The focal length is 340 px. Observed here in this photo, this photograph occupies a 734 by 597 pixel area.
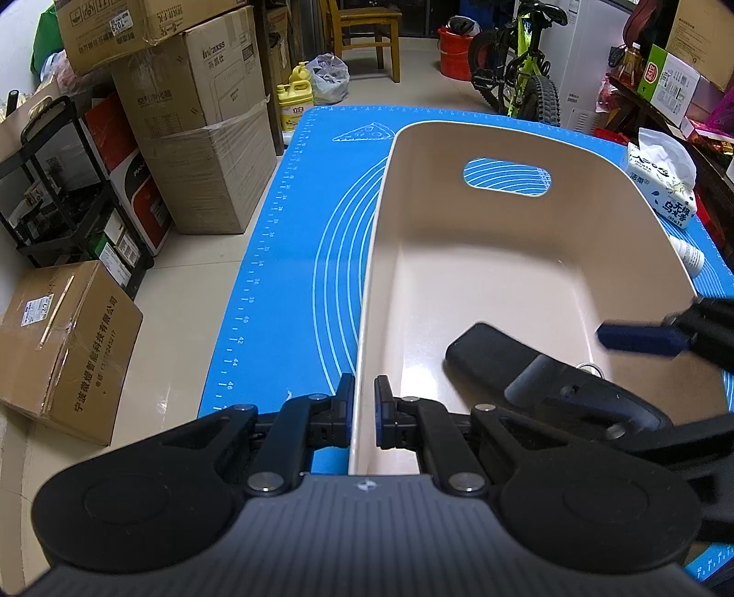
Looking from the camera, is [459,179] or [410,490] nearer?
[410,490]

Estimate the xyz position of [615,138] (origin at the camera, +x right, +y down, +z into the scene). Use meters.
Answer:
(0.913, -0.594, 0.910)

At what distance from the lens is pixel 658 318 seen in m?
0.17

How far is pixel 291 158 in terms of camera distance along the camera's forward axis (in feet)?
1.34

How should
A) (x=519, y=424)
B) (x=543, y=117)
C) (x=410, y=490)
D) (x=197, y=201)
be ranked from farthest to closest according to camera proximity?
(x=197, y=201), (x=543, y=117), (x=519, y=424), (x=410, y=490)

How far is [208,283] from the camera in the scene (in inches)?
34.84

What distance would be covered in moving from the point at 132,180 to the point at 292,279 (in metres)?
0.82

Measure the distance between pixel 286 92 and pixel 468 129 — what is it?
1.23 m

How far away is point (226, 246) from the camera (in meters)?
0.96

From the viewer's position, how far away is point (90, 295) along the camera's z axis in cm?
59.2

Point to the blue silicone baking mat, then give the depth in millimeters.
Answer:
(285, 257), 310 millimeters

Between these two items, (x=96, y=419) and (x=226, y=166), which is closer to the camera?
(x=96, y=419)

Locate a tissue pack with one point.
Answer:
[661,179]

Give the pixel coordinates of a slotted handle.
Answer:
[506, 194]

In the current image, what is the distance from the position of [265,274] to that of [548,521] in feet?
0.95

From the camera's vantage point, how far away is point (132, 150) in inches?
28.22

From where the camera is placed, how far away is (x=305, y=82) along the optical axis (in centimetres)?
116.3

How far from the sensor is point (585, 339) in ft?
0.83

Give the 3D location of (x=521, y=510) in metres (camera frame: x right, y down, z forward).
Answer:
(0.026, 0.036, 0.046)

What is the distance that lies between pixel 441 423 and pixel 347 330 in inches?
7.31
